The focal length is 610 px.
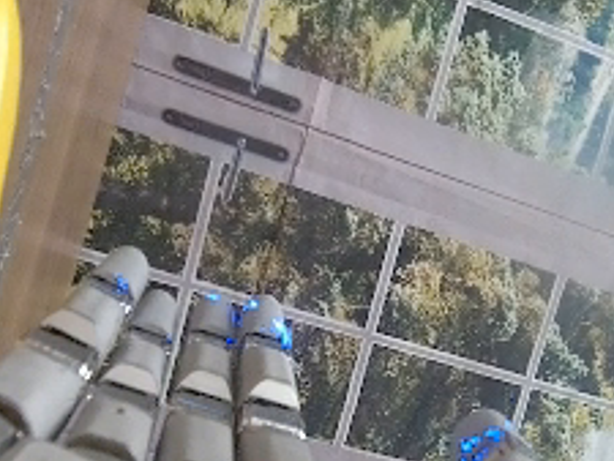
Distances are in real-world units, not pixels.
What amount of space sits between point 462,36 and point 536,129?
0.382 ft

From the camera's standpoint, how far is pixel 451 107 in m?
0.647

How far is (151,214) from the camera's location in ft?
1.933

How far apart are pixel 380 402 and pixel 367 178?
216 mm

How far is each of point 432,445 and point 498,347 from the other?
0.401 ft

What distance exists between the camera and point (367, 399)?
24.87 inches

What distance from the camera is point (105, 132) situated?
0.536m

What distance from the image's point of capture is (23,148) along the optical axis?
31.5 centimetres

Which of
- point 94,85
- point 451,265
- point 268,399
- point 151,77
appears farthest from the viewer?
point 451,265

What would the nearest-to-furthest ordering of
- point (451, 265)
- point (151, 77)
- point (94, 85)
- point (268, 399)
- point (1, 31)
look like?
point (268, 399) → point (1, 31) → point (94, 85) → point (151, 77) → point (451, 265)

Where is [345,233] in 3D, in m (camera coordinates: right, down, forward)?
(0.038, 0.006, 0.627)

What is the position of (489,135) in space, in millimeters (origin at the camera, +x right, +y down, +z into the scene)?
(187, -85, 655)

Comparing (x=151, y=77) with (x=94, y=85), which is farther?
(x=151, y=77)

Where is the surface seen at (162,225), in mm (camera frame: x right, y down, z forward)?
(-139, -2, 592)

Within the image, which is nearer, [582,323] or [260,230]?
[260,230]

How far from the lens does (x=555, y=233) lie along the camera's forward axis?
67.0 cm

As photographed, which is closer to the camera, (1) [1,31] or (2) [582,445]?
(1) [1,31]

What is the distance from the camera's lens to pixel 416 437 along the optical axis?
643 mm

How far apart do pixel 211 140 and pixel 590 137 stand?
0.396 meters

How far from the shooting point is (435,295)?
64.7 cm

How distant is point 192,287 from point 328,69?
23.6 cm

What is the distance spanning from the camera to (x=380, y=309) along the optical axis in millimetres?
635

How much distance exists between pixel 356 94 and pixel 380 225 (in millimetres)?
120
